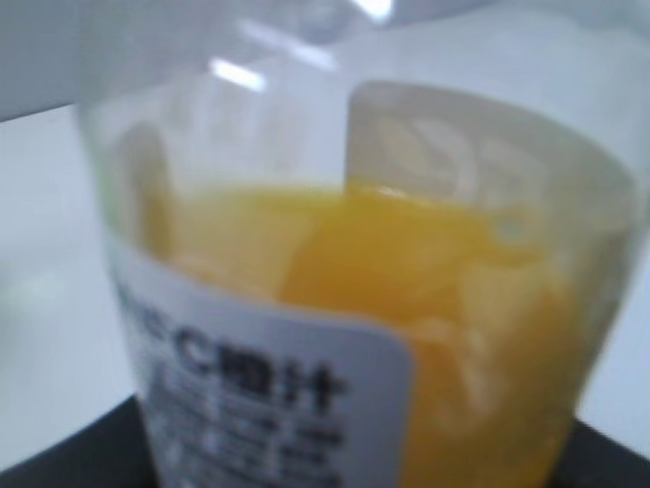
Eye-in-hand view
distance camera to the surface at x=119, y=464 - 65 mm.
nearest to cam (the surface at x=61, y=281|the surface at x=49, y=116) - The surface at x=61, y=281.
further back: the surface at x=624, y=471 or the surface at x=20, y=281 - The surface at x=20, y=281.
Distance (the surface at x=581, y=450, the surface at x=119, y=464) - 62 mm.
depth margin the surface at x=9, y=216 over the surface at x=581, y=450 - 178 mm.
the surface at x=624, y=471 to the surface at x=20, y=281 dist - 222 mm.
